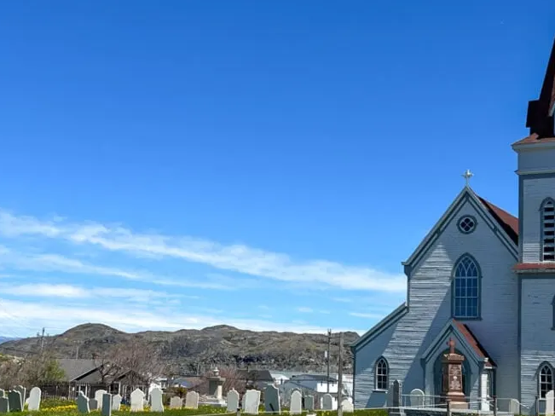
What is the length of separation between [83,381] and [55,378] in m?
4.11

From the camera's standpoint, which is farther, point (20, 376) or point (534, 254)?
point (20, 376)

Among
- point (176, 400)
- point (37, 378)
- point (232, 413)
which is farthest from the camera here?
point (37, 378)

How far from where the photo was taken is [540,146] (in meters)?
42.9

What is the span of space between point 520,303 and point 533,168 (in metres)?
6.83

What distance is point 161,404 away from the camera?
1503 inches

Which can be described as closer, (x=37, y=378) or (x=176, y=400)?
(x=176, y=400)

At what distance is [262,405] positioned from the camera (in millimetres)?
50542

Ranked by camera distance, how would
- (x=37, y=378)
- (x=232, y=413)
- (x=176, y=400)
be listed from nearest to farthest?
(x=232, y=413) → (x=176, y=400) → (x=37, y=378)

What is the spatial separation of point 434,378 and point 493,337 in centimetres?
371

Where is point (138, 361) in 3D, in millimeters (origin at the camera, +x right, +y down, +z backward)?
(-12129, 13409, -77878)

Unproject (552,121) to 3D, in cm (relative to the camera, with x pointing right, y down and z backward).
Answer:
(1383, -436, -4336)

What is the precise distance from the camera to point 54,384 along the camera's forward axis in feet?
210

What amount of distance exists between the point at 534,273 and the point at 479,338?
14.7 feet

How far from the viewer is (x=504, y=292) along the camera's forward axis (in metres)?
43.4

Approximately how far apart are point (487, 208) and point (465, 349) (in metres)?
7.62

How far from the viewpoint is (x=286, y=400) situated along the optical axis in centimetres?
6618

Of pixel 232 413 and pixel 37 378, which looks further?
pixel 37 378

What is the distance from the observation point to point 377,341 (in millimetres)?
46003

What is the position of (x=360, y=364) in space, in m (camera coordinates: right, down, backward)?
(4.38, 8.28, -46.23)

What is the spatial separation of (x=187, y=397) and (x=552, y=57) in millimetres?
25114

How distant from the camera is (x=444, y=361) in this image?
1564 inches

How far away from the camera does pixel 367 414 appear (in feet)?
119
